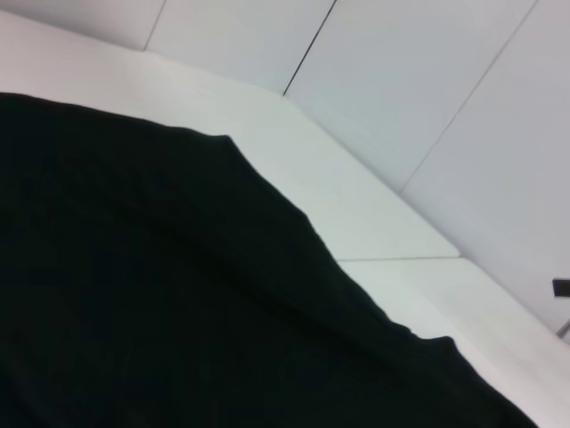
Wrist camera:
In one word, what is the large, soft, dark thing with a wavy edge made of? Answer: Fabric
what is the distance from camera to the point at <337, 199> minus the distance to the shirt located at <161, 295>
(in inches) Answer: 16.8
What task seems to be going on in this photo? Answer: A piece of dark fabric seems to be being handled, perhaps to fold or spread it out.
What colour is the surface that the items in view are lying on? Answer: White
